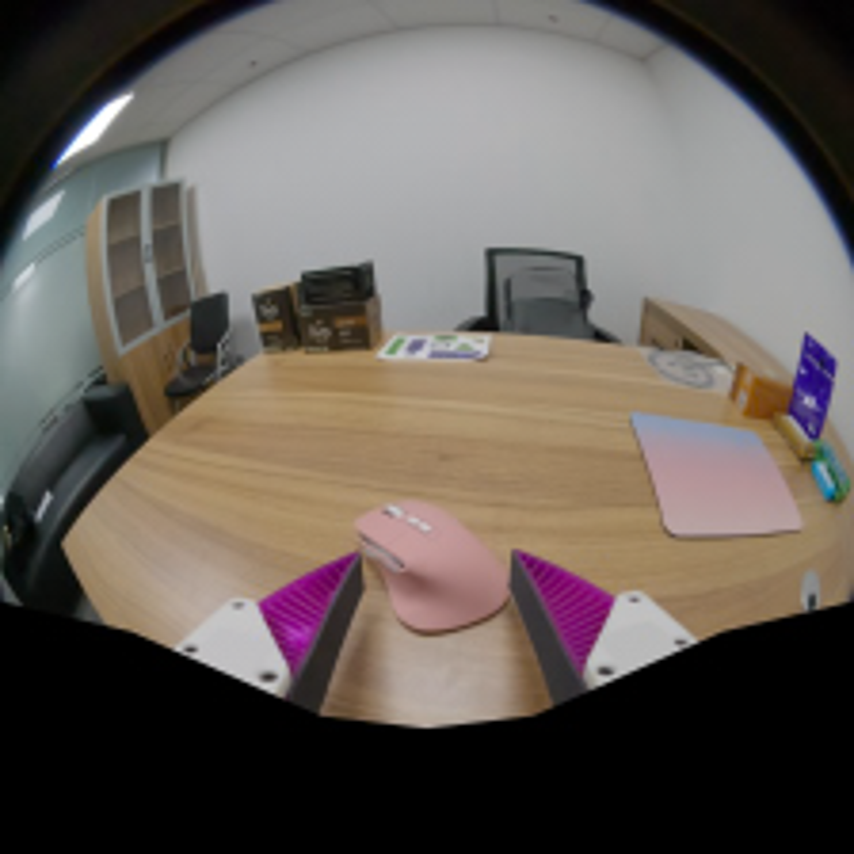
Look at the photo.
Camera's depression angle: 33°
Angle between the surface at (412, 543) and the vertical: 85°
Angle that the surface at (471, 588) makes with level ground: 43°
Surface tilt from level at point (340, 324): 87°
